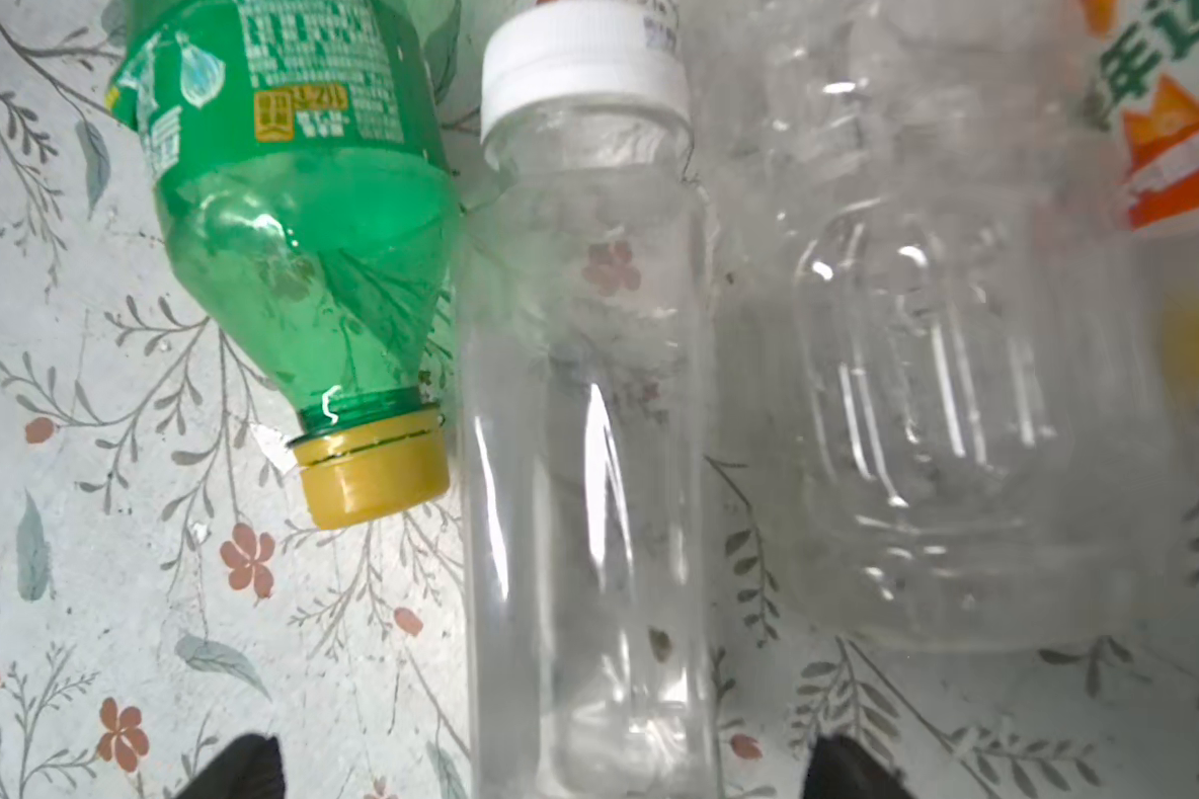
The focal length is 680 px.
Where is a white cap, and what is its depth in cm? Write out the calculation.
Position in the image: (576, 48)
Edges: (483, 74), (674, 55)
Apparent size = sqrt((674 - 483)^2 + (74 - 55)^2) = 192 px
Physical size: about 3.5 cm
Depth = focal length * physical size / apparent size = 680 * 3.5 / 192 = 12.4 cm
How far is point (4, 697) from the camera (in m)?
0.204
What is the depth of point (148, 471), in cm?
19.4
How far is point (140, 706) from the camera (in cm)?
19.4
